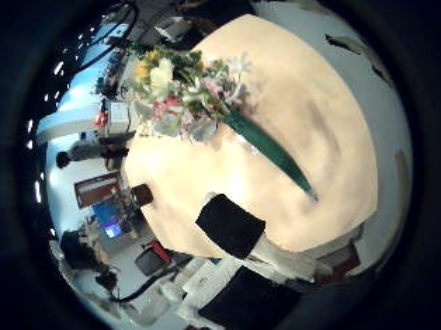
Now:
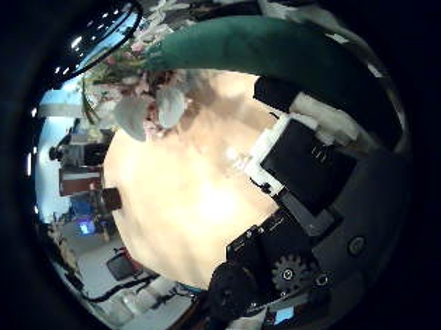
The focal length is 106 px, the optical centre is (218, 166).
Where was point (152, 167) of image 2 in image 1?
[182, 159]
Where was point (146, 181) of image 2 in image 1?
[178, 171]
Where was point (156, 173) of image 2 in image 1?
[187, 162]
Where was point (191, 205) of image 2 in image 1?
[223, 182]
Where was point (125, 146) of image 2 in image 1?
[149, 146]
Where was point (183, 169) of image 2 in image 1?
[212, 154]
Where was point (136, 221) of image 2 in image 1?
[169, 209]
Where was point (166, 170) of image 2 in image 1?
[197, 158]
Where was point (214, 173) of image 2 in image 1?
[238, 153]
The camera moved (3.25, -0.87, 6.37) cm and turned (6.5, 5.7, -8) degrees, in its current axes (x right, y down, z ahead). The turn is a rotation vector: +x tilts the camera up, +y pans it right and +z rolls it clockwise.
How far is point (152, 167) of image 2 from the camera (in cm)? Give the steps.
Same point in image 1: (182, 159)
Lens distortion: too large to triangulate
Estimated depth ≈ 25.7 cm
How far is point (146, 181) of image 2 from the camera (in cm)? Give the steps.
Same point in image 1: (178, 171)
Lens distortion: too large to triangulate
Estimated depth ≈ 27.1 cm
